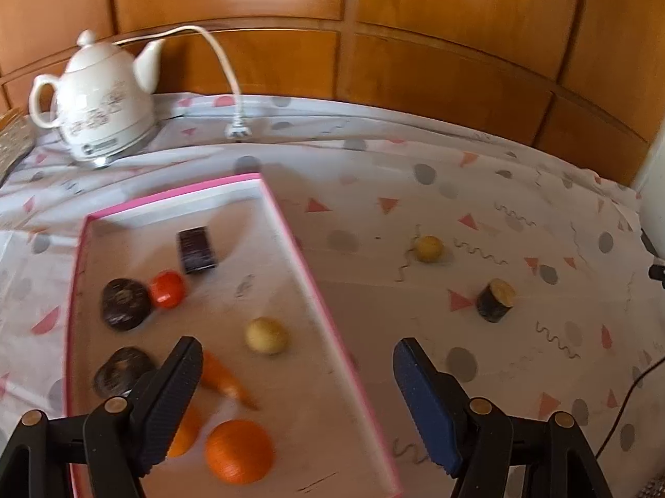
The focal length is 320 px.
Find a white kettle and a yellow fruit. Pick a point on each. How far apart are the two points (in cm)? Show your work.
White kettle: pixel (103, 89), depth ≈ 31.6 cm
Yellow fruit: pixel (266, 337), depth ≈ 20.3 cm
Offset across the image ≈ 36.0 cm
Depth offset = 31.6 − 20.3 = 11.3 cm
Total distance = √(offset across the image² + depth offset²) = √(36.0² + 11.3²) = 37.7 cm
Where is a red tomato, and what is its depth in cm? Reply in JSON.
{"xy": [166, 286], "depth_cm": 22.4}
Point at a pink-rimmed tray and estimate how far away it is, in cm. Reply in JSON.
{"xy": [332, 474], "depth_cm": 16.2}
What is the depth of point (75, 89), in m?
0.301
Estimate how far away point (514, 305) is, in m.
0.259
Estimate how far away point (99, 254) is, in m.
0.269
